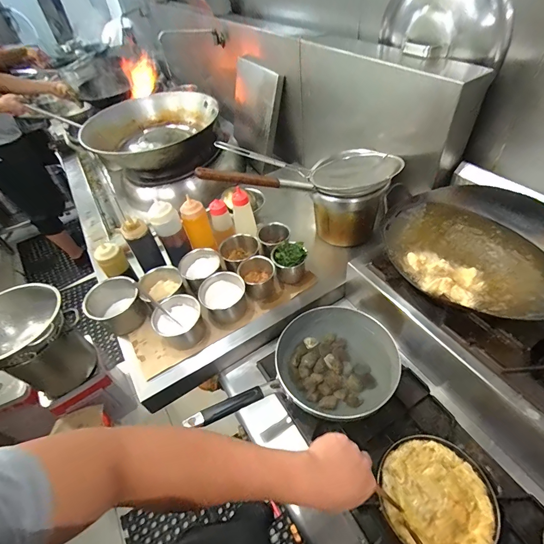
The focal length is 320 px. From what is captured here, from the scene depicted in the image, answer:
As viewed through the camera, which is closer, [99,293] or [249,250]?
[99,293]

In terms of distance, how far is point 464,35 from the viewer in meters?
0.73

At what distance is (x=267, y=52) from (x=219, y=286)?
0.95 meters

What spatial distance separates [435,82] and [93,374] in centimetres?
144.2

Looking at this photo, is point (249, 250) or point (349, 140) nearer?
point (249, 250)

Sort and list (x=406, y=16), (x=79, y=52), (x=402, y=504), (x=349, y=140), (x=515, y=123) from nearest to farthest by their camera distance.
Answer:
1. (x=402, y=504)
2. (x=515, y=123)
3. (x=406, y=16)
4. (x=349, y=140)
5. (x=79, y=52)

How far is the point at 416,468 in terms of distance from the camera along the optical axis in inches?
24.81

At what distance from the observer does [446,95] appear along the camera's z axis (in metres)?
0.75

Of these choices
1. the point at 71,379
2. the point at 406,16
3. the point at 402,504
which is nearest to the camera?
the point at 402,504

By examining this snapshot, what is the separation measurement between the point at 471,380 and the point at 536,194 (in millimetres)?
479

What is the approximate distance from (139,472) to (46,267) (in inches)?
82.85

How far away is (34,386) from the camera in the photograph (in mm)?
1178

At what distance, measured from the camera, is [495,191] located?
78.2cm

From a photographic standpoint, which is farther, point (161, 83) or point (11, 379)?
point (161, 83)

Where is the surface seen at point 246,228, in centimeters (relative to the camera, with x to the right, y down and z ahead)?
(-8.4, -14.2, 106.7)

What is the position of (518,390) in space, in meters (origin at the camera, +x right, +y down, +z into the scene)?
(0.451, 0.216, 0.593)

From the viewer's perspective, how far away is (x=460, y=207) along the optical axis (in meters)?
0.83

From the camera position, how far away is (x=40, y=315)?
3.744 ft

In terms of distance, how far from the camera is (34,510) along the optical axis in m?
0.26

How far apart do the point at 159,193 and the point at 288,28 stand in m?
0.95

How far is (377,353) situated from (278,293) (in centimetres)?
29.4

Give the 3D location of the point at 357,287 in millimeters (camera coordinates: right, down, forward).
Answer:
(253, 47, 963)

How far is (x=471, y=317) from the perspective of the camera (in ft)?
2.26
